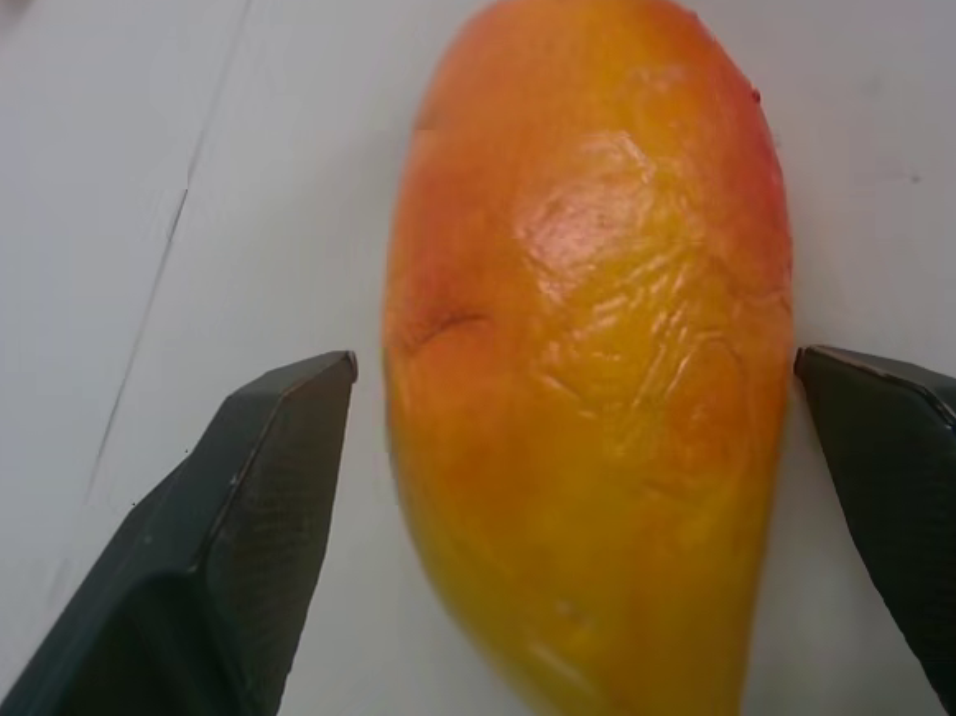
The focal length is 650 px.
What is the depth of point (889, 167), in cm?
10.7
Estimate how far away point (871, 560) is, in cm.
7.3
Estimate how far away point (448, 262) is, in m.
0.080
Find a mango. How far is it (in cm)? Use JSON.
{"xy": [594, 336], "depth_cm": 6.9}
